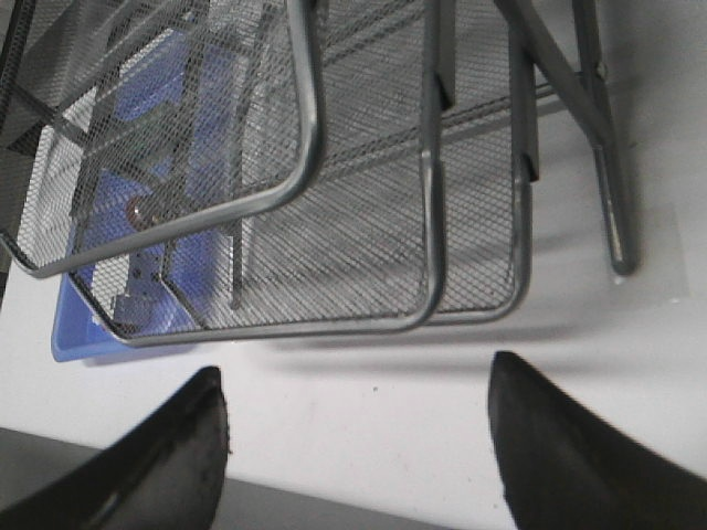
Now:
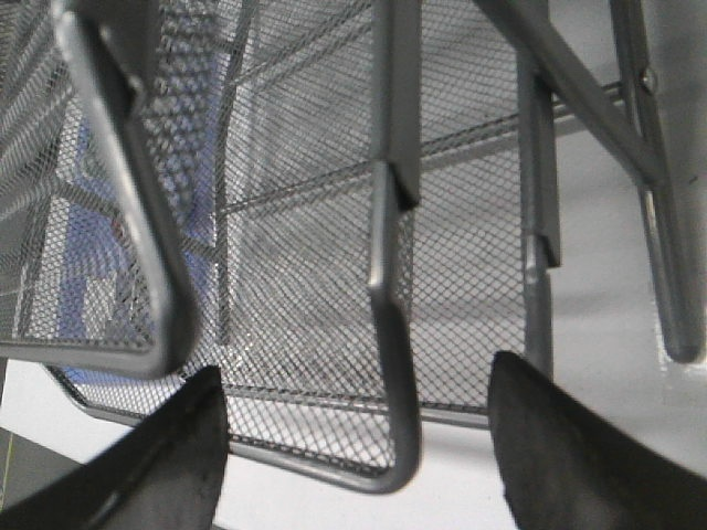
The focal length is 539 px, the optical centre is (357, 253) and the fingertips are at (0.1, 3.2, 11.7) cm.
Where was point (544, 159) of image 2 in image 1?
[528, 103]
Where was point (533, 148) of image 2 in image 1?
[520, 96]
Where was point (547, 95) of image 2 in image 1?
[530, 67]
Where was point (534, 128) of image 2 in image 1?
[521, 85]
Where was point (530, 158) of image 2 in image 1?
[519, 103]
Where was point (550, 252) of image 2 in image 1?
[532, 169]
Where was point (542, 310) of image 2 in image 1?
[525, 213]
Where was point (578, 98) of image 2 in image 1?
[552, 69]
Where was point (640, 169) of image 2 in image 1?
[594, 129]
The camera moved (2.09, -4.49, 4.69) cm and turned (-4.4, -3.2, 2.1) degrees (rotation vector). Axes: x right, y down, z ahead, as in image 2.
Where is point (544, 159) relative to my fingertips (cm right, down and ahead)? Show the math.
Same point in image 1: (528, 103)
Lens distortion: small
With the camera's turn undone = (528, 103) rotated by (4.4, 3.2, -2.1) degrees = (560, 47)
Parallax in y = 47 - 159 = -112 px
Pixels from centre = 47 - 253 = -206 px
Depth = (focal length * move down - pixels from centre * move ahead) / parallax = (539 * (-4.49) - (-206) * 4.69) / (-112) = (-2420.11 - (-966.14)) / (-112) = -1453.97 / (-112) = 13.0 cm
Right of the camera = (x - centre x) * depth / focal length = (544 - 357) * 13.0 / 539 = 4.5 cm
Down from the camera = (y - centre y) * depth / focal length = (159 - 253) * 13.0 / 539 = -2.3 cm
From the fingertips = (right, down, depth) - fingertips = (4.5, -2.3, 13.0) - (0.1, 3.2, 11.7) = (4.4, -5.5, 1.3) cm
If I closed now, would that point be between the fingertips? no
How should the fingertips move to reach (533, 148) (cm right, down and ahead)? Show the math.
Same point in image 1: (520, 96)
Lens distortion: small
With the camera's turn undone = (520, 96) rotated by (4.4, 3.2, -2.1) degrees = (551, 40)
Parallax in y = 40 - 148 = -108 px
Pixels from centre = 40 - 253 = -213 px
Depth = (focal length * move down - pixels from centre * move ahead) / parallax = (539 * (-4.49) - (-213) * 4.69) / (-108) = (-2420.11 - (-998.97)) / (-108) = -1421.14 / (-108) = 13.2 cm
Right of the camera = (x - centre x) * depth / focal length = (533 - 357) * 13.2 / 539 = 4.3 cm
Down from the camera = (y - centre y) * depth / focal length = (148 - 253) * 13.2 / 539 = -2.6 cm
From the fingertips = (right, down, depth) - fingertips = (4.3, -2.6, 13.2) - (0.1, 3.2, 11.7) = (4.2, -5.8, 1.5) cm
If I closed now, would that point be between the fingertips? no
